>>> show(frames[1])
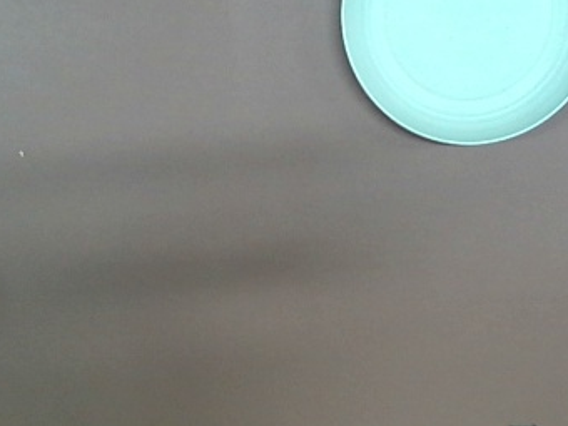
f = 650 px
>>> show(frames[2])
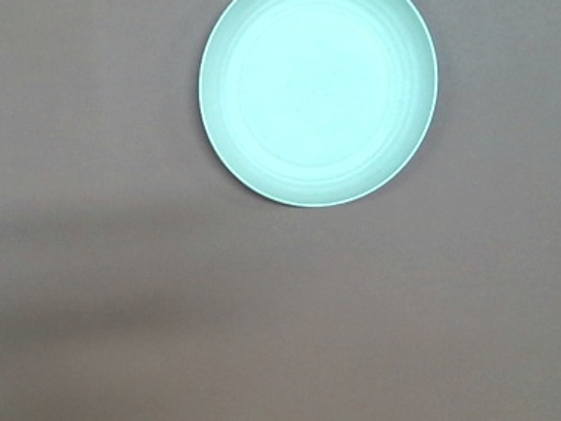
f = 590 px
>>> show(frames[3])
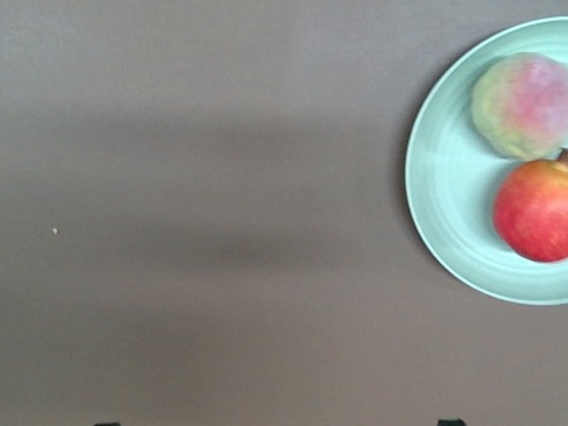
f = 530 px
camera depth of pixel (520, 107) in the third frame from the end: 55.7 centimetres.
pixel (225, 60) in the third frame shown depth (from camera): 44.5 centimetres.
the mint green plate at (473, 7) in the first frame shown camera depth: 54.7 centimetres.
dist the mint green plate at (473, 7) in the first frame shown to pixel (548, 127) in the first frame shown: 12.9 centimetres.
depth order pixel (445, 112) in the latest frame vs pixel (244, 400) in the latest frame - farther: Pixel (244, 400) in the latest frame.
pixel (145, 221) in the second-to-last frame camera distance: 59.6 centimetres.
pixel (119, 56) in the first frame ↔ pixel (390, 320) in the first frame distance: 35.7 centimetres.
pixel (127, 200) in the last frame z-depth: 48.7 centimetres.
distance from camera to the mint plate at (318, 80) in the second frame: 58.6 centimetres.
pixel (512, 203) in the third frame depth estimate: 38.3 centimetres.
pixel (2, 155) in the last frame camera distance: 49.6 centimetres.
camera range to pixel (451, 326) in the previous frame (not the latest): 64.2 centimetres.
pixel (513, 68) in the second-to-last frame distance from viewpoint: 60.3 centimetres.
